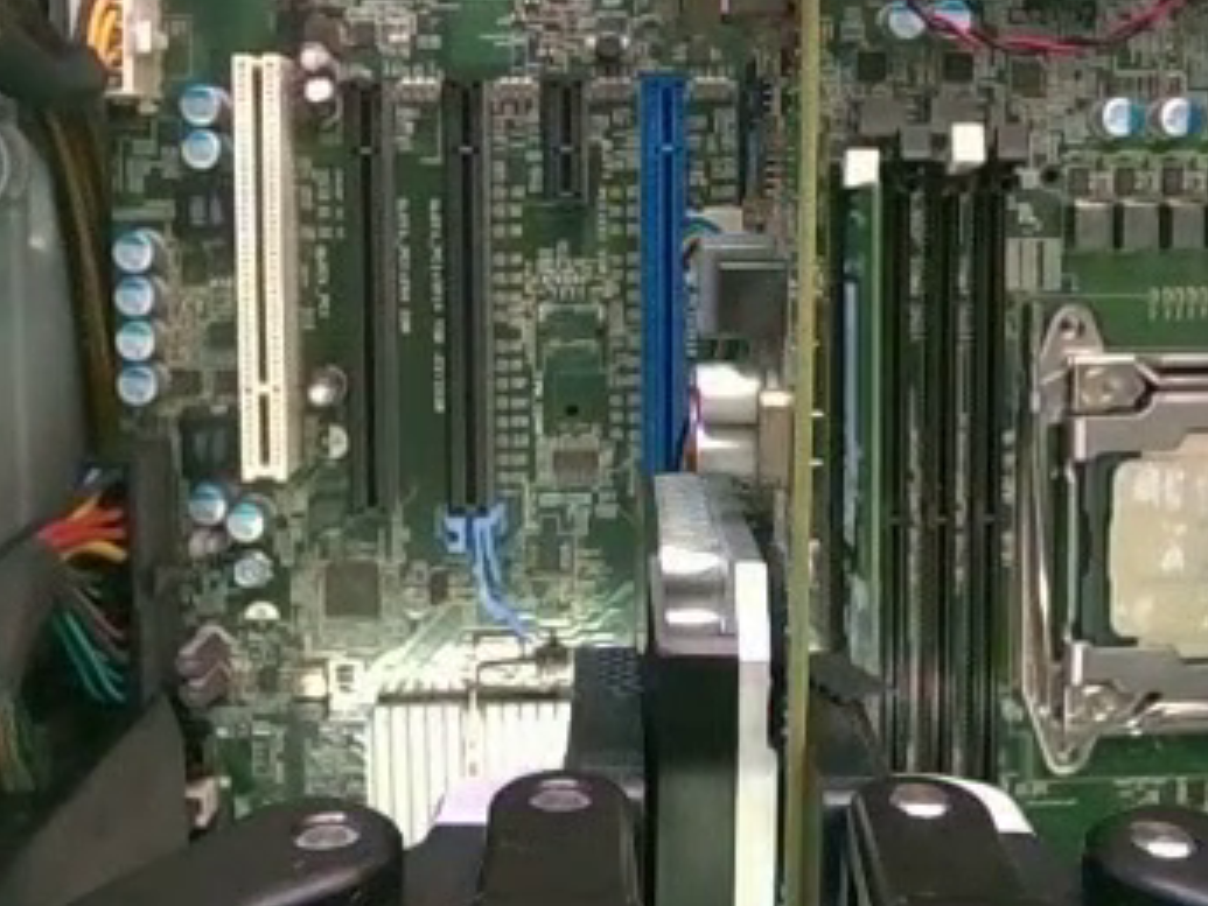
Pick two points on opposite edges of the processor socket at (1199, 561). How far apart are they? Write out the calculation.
Real span ≈ 8.2 cm
Opposite edges: (1199, 355), (1199, 729)
Span in the image = 729 - 355 = 374 px
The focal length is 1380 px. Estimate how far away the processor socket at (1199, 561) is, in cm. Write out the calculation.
Distance = focal length × real span / span in the image = 1380 × 8.2 / 374 = 30.3 cm
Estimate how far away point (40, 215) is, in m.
0.271
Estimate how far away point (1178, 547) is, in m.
0.293
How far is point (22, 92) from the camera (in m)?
0.229
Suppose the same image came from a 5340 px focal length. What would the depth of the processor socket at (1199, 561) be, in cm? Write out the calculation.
Distance = focal length × real span / span in the image = 5340 × 8.2 / 374 = 117.1 cm
